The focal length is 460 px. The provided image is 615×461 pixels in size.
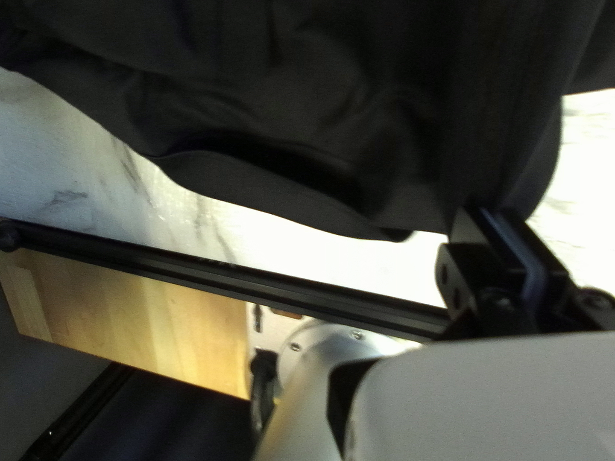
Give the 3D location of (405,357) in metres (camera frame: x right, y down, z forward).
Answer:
(0.016, 0.021, 0.077)

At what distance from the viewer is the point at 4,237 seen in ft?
1.285

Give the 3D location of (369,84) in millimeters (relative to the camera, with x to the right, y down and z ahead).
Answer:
(32, -77, 246)

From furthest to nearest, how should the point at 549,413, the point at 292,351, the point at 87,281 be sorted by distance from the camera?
the point at 87,281, the point at 292,351, the point at 549,413

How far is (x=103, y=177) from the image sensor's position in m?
0.358

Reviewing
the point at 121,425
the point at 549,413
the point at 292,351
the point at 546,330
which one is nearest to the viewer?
the point at 549,413

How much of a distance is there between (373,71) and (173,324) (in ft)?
0.974

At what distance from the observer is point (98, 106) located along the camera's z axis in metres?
0.277

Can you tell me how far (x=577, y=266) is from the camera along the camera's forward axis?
27.9 centimetres

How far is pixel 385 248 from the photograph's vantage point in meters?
0.313

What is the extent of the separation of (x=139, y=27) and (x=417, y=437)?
0.259 meters

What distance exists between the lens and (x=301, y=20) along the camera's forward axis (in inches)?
9.58

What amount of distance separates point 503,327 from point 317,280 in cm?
24.4

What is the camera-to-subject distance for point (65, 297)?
0.455m

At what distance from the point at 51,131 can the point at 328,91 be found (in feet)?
0.759

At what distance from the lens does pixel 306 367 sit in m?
0.319

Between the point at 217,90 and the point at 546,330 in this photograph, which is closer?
the point at 546,330

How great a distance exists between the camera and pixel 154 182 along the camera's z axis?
345mm

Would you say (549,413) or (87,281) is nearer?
(549,413)

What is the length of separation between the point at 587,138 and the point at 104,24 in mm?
267

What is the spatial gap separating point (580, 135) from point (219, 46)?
19.8cm

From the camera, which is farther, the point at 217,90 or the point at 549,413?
the point at 217,90

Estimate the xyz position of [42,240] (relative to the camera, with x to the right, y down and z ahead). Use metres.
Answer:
(-0.233, 0.009, 0.398)
